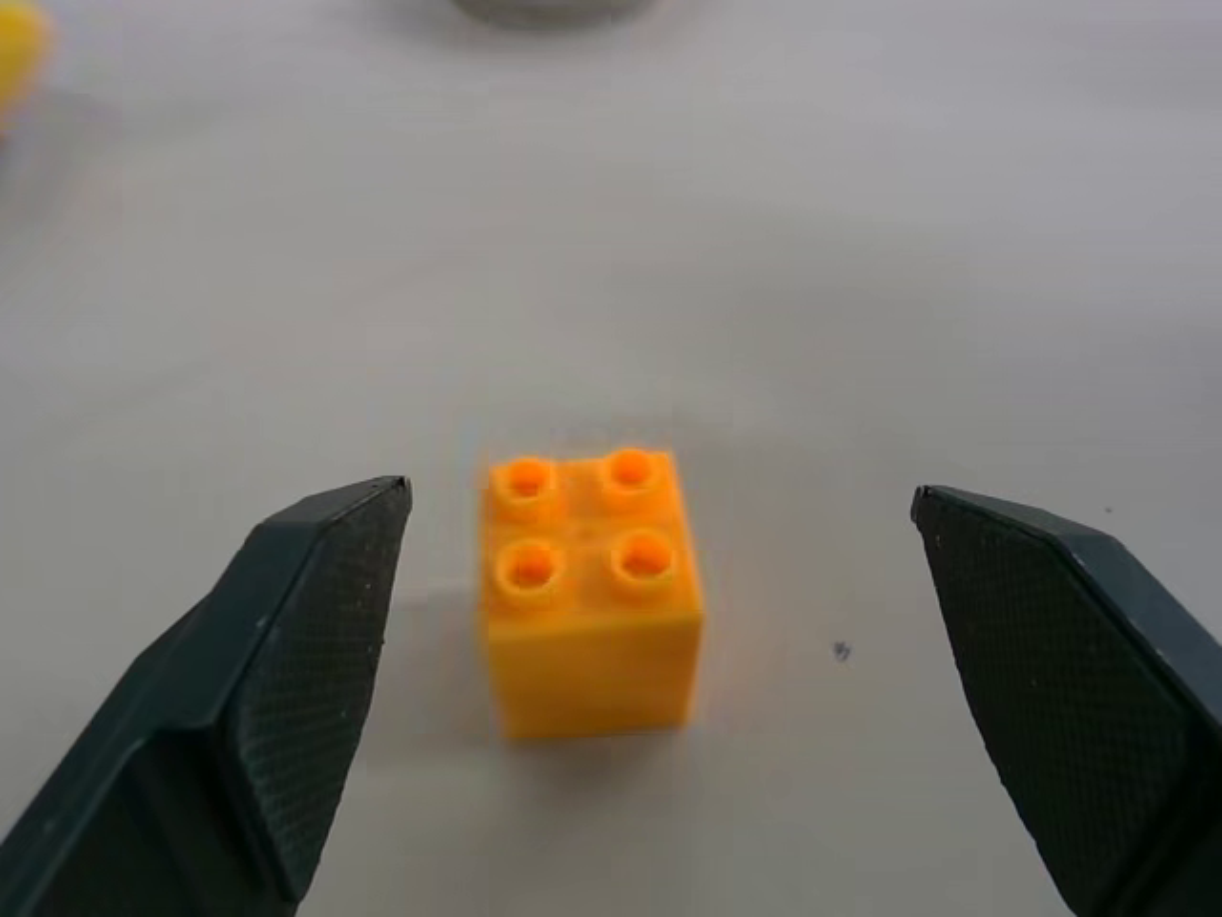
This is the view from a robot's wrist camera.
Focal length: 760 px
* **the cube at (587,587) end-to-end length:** 1.9 inches
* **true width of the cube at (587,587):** 1.3 inches
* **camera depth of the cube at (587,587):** 4.5 inches
